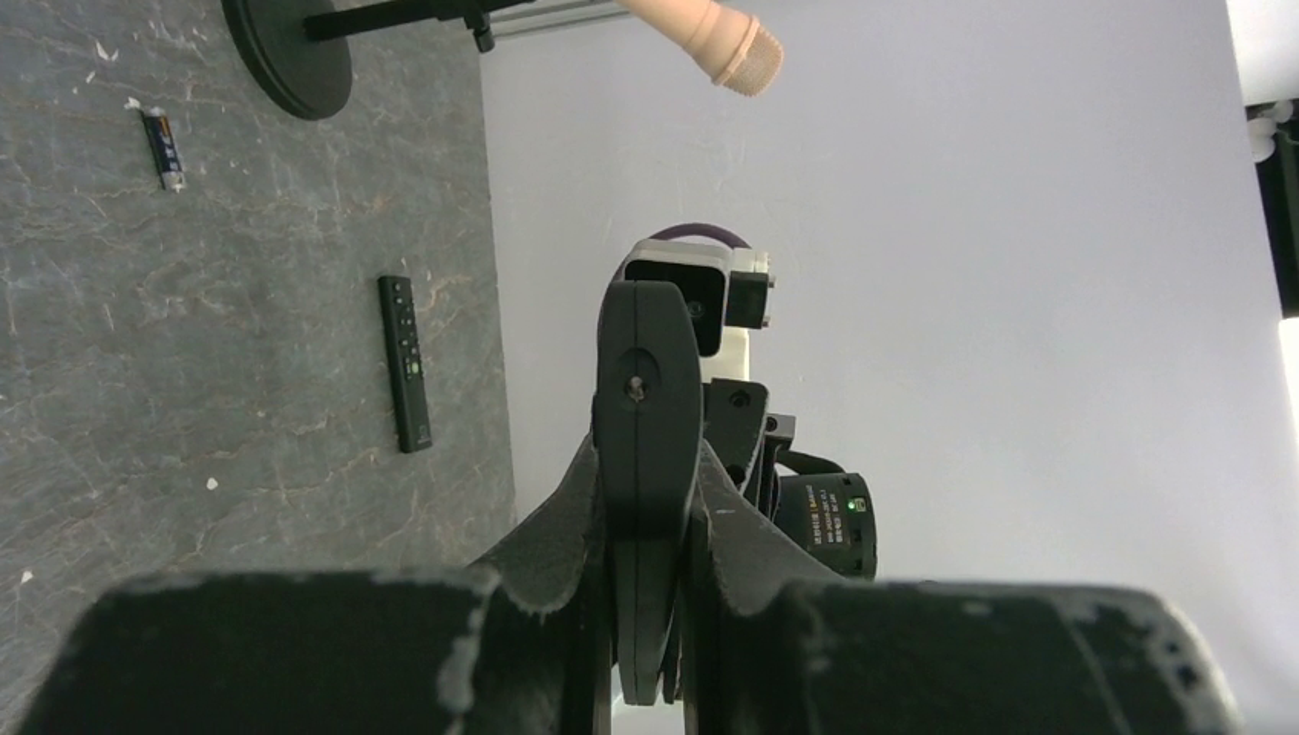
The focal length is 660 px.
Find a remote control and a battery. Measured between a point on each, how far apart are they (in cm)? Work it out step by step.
Remote control: at (394, 287), depth ≈ 56.0 cm
Battery: at (155, 118), depth ≈ 34.4 cm
Offset across the image ≈ 7.5 cm
Depth offset = 56.0 − 34.4 = 21.6 cm
Straight-line distance = √(offset across the image² + depth offset²) = √(7.5² + 21.6²) = 22.9 cm
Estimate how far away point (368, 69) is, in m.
0.572
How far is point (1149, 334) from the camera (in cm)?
77.8
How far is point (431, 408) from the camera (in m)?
0.622
